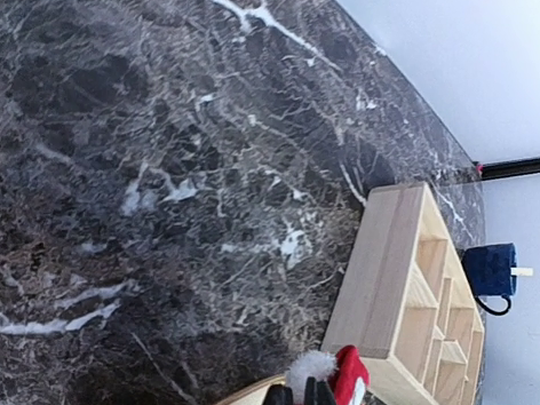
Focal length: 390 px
the point at column 431, row 42 depth estimate (cm)	44
farther from camera (the point at column 275, row 37 vs the point at column 442, row 58)	point at column 442, row 58
the point at column 438, row 5 distance from viewpoint (cm)	37
spatial distance the point at column 442, row 58 to the point at column 256, row 310 (cm)	43
the point at column 256, row 310 distance from viewpoint (cm)	22
